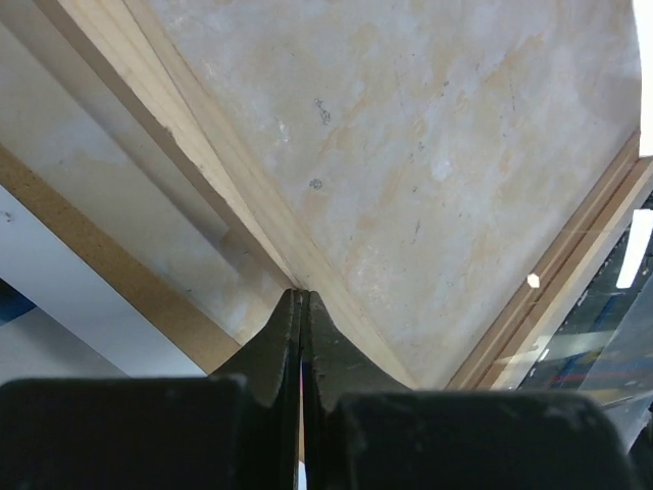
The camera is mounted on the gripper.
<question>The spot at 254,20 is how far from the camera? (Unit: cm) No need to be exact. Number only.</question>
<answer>13</answer>
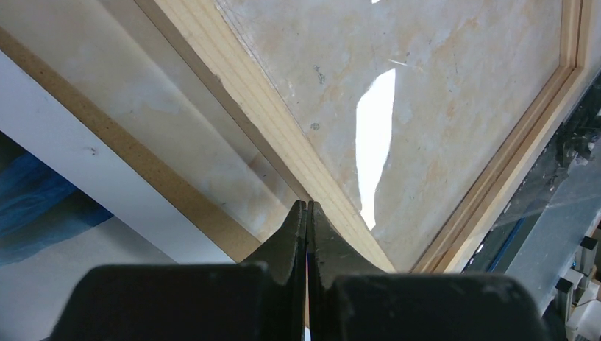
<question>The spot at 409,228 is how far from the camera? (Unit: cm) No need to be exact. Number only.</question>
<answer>26</answer>
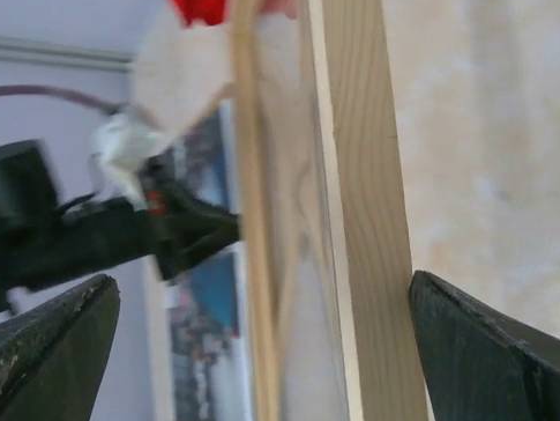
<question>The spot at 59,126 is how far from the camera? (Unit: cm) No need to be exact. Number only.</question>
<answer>90</answer>
